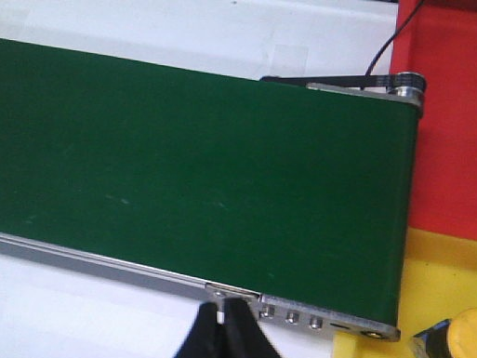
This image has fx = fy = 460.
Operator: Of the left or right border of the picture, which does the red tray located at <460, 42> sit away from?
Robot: left
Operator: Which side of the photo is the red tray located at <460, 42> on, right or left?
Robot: right
